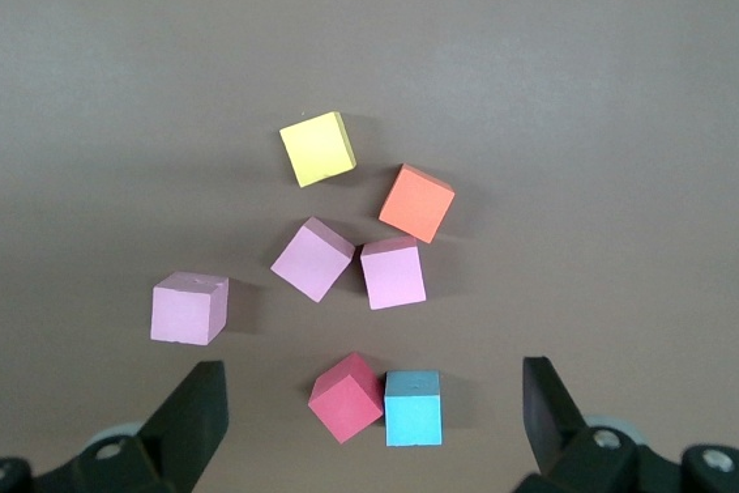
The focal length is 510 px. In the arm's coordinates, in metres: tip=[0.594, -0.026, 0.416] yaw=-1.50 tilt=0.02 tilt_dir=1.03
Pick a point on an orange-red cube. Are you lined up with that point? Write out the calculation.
Orange-red cube: at (415, 205)
Spot straight below the gripper: (401, 203)
Gap right in the picture: about 0.015 m
Gap up in the picture: about -0.003 m
Picture right, in the arm's axes = (cos(yaw), sin(yaw)) = (cos(-1.50), sin(-1.50)) = (0.071, -0.997)
Picture up, in the arm's axes = (-sin(yaw), cos(yaw)) = (0.997, 0.071)
Move = gap right * picture right + gap up * picture up = 0.015 * (0.071, -0.997) + (-0.003) * (0.997, 0.071) = (-0.002, -0.015) m
Target = tip + move = (0.594, -0.026) + (-0.002, -0.015) = (0.592, -0.041) m
Distance to move = sqrt((-0.002)^2 + (-0.015)^2) = 0.015 m
Lined up (within 0.02 m)? 0.015 < 0.02, so yes
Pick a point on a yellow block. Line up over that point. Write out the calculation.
Yellow block: at (317, 145)
Spot straight below the gripper: (401, 203)
Gap right in the picture: about -0.084 m
Gap up in the picture: about 0.060 m
Picture right, in the arm's axes = (cos(yaw), sin(yaw)) = (cos(-1.50), sin(-1.50)) = (0.071, -0.997)
Picture up, in the arm's axes = (-sin(yaw), cos(yaw)) = (0.997, 0.071)
Move = gap right * picture right + gap up * picture up = -0.084 * (0.071, -0.997) + 0.060 * (0.997, 0.071) = (0.054, 0.088) m
Target = tip + move = (0.594, -0.026) + (0.054, 0.088) = (0.648, 0.062) m
Distance to move = sqrt(0.054^2 + 0.088^2) = 0.103 m
Lined up before the move (within 0.02 m)? 0.103 >= 0.02, so no
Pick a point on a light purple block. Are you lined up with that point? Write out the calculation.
Light purple block: at (317, 254)
Spot straight below the gripper: (401, 203)
Gap right in the picture: about -0.088 m
Gap up in the picture: about -0.053 m
Picture right, in the arm's axes = (cos(yaw), sin(yaw)) = (cos(-1.50), sin(-1.50)) = (0.071, -0.997)
Picture up, in the arm's axes = (-sin(yaw), cos(yaw)) = (0.997, 0.071)
Move = gap right * picture right + gap up * picture up = -0.088 * (0.071, -0.997) + (-0.053) * (0.997, 0.071) = (-0.059, 0.084) m
Target = tip + move = (0.594, -0.026) + (-0.059, 0.084) = (0.535, 0.058) m
Distance to move = sqrt((-0.059)^2 + 0.084^2) = 0.103 m
Lined up (within 0.02 m)? 0.103 >= 0.02, so no
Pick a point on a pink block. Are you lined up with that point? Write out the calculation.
Pink block: at (189, 300)
Spot straight below the gripper: (401, 203)
Gap right in the picture: about -0.225 m
Gap up in the picture: about -0.101 m
Picture right, in the arm's axes = (cos(yaw), sin(yaw)) = (cos(-1.50), sin(-1.50)) = (0.071, -0.997)
Picture up, in the arm's axes = (-sin(yaw), cos(yaw)) = (0.997, 0.071)
Move = gap right * picture right + gap up * picture up = -0.225 * (0.071, -0.997) + (-0.101) * (0.997, 0.071) = (-0.117, 0.217) m
Target = tip + move = (0.594, -0.026) + (-0.117, 0.217) = (0.477, 0.191) m
Distance to move = sqrt((-0.117)^2 + 0.217^2) = 0.247 m
Lined up (within 0.02 m)? 0.247 >= 0.02, so no
